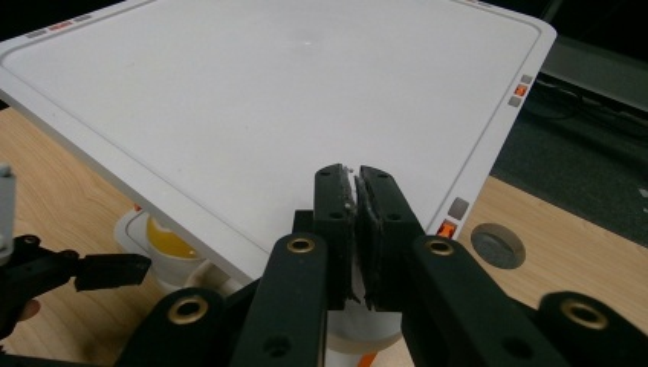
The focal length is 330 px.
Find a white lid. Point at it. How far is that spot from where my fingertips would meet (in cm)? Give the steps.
Where the fingertips would meet: at (349, 202), depth ≈ 11.2 cm
White lid: at (268, 100), depth ≈ 16.0 cm
Ahead = object depth − fingertip depth = 16.0 − 11.2 = 4.8 cm
Right of the fingertips ≈ -3.5 cm
Down from the fingertips ≈ -4.6 cm
Straight-line distance = √(ahead² + right² + down²) = √(4.8² + (-3.5)² + (-4.6)²) = 7.5 cm
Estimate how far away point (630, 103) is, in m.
1.273
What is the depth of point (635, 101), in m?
1.263
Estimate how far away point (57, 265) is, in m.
0.188
